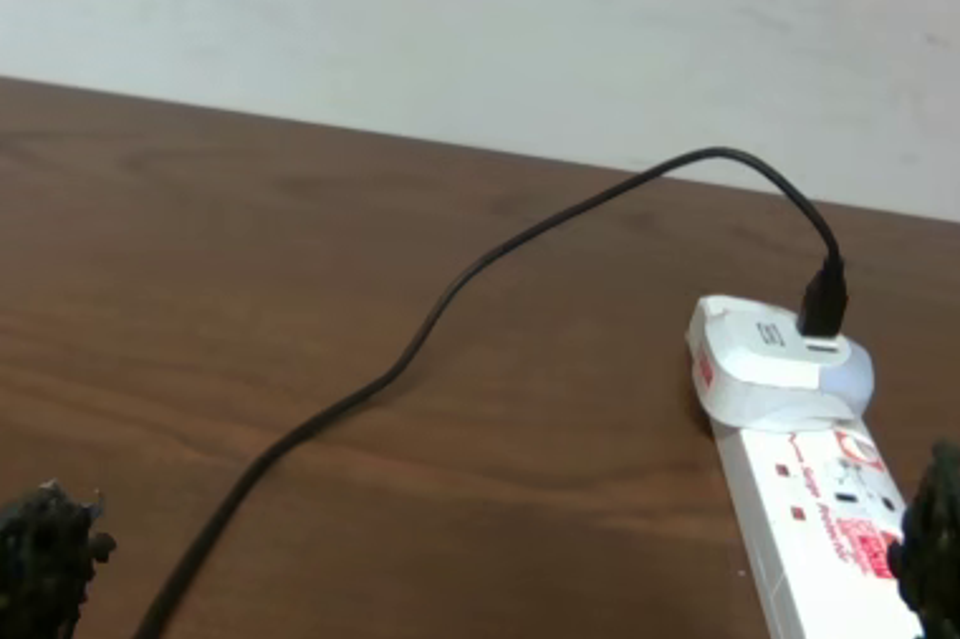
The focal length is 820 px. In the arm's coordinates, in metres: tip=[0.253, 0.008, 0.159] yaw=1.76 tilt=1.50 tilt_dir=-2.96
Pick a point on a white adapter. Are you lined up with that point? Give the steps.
White adapter: pixel (781, 382)
Where the gripper would land if lowered vertically: below the image
Offset right in the image ≈ 0.136 m
Offset up in the image ≈ 0.202 m
Image right, in the arm's axes = (cos(yaw), sin(yaw)) = (cos(1.76), sin(1.76)) = (-0.188, 0.982)
Image up, in the arm's axes = (-sin(yaw), cos(yaw)) = (-0.982, -0.188)
Move = offset right · image right + offset up · image up = 0.136 · (-0.188, 0.982) + 0.202 · (-0.982, -0.188) = (-0.224, 0.096) m
New position = tip + move = (0.253, 0.008) + (-0.224, 0.096) = (0.029, 0.104) m
Distance to move = √((-0.224)² + 0.096²) = 0.244 m
Lined up (within 0.02 m)? 0.244 ≥ 0.02, so no
